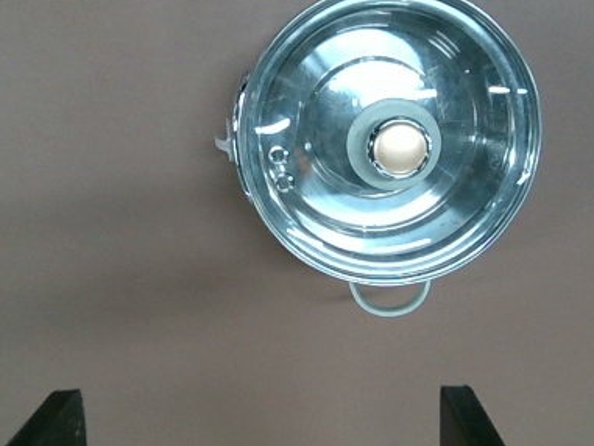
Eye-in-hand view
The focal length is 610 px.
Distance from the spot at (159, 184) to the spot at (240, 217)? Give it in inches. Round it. ~3 inches
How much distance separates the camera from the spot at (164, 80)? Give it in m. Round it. ~0.59 meters
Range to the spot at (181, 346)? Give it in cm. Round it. ~65 centimeters
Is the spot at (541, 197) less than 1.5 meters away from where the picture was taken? yes
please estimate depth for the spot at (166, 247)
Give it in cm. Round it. ~63 centimeters
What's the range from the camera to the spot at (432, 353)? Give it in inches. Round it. ~26 inches
